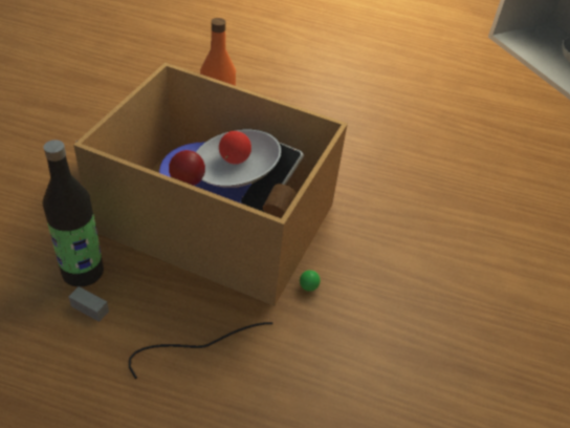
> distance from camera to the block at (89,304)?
111.7 cm
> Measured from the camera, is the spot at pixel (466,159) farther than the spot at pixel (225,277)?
Yep
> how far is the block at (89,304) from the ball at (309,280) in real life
39.2 cm
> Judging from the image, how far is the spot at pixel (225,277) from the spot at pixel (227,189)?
18.3 cm
